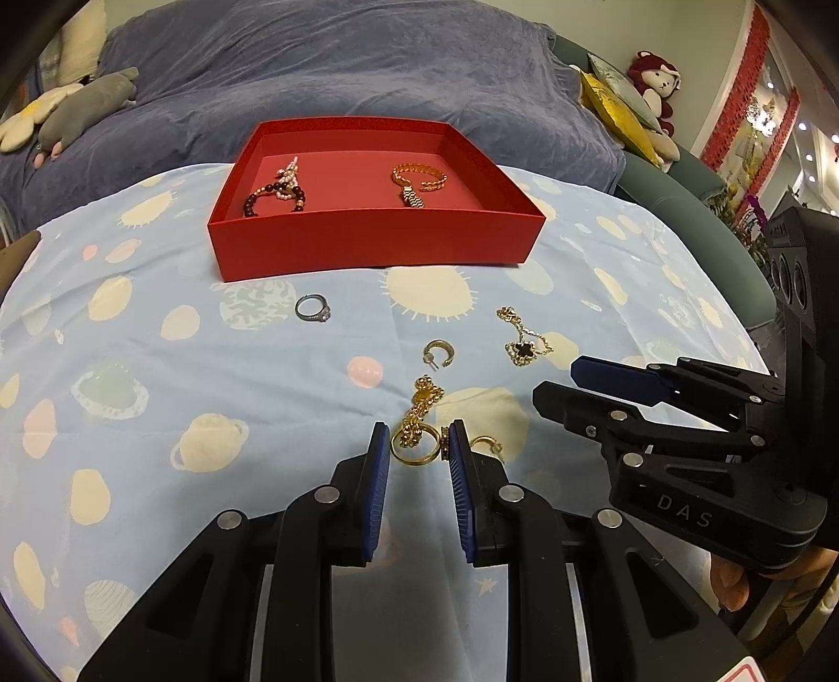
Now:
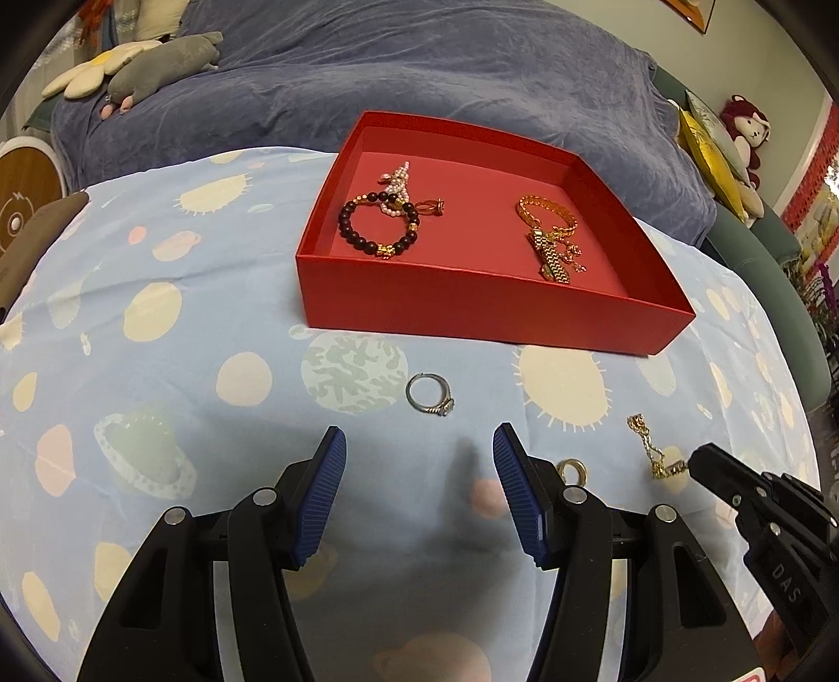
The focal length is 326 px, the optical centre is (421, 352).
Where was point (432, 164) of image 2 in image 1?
[323, 156]
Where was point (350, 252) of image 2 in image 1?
hidden
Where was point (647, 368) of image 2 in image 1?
[518, 275]
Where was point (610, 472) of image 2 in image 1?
[481, 352]
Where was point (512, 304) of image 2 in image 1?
[364, 231]
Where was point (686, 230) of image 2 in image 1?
[595, 181]
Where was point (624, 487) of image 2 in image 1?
[498, 364]
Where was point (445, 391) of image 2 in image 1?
[324, 305]
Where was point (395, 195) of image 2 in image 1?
[286, 183]
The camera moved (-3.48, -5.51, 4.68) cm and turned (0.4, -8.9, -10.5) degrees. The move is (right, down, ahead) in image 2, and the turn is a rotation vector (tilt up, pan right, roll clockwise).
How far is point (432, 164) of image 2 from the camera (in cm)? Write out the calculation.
Same point in image 1: (323, 156)
Lens distortion: too large to triangulate
Estimated depth ≈ 29.1 cm
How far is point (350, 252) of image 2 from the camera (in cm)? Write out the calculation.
Same point in image 1: hidden, so can't triangulate
Estimated depth ≈ 19.8 cm
